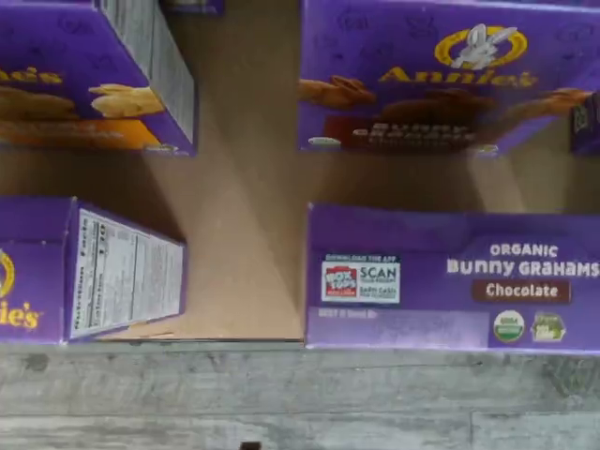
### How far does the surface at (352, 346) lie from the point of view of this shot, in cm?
17.8 centimeters or so.

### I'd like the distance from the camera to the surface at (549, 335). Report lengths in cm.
I'd estimate 18.0 centimeters.

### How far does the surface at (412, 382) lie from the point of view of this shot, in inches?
About 17.4 inches from the camera.

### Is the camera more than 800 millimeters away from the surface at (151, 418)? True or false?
false

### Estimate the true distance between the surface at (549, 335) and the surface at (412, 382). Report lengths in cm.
That's roughly 27.7 centimeters.

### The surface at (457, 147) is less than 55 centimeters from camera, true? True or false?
true

